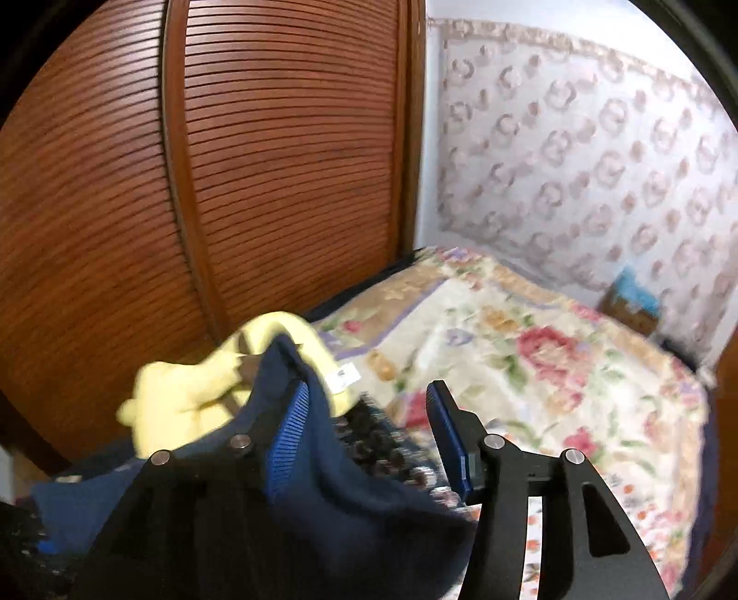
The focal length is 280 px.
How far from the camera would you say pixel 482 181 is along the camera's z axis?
1352mm

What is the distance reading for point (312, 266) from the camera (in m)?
0.903

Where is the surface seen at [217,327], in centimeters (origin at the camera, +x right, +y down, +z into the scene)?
(-40.4, 3.2, 71.4)

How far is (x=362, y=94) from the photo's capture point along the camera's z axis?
693mm

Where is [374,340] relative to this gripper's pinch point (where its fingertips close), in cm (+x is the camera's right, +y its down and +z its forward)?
(2.1, 2.5, 58.4)

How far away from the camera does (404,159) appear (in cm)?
100.8

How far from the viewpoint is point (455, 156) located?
1.381 metres

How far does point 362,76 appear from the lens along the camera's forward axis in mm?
653

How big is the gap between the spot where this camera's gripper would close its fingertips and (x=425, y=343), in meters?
0.615

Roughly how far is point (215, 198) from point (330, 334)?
0.431 meters

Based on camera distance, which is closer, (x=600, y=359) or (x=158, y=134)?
(x=158, y=134)

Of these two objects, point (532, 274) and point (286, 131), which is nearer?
point (286, 131)

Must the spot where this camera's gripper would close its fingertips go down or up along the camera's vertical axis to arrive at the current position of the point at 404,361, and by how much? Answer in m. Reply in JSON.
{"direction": "down", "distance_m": 0.071}

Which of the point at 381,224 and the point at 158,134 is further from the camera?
the point at 381,224

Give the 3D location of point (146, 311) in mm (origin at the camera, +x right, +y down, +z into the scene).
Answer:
(-511, -9, 532)

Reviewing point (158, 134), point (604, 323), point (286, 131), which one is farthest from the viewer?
point (604, 323)

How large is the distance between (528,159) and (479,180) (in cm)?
31.5

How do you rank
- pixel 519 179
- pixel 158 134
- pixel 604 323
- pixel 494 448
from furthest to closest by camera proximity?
pixel 519 179
pixel 604 323
pixel 158 134
pixel 494 448

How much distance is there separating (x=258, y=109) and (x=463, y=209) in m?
1.298

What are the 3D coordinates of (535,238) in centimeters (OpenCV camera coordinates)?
(89.7, -40.6, 129.6)

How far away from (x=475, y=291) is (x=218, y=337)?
82.4cm

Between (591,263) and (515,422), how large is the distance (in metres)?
1.120

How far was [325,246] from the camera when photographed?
35.46 inches

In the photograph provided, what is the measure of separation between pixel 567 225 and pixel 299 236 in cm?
127.2

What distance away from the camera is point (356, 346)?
0.692 m

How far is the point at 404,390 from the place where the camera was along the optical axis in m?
0.609

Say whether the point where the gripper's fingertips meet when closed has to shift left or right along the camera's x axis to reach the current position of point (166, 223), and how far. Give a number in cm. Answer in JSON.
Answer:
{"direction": "left", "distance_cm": 42.9}
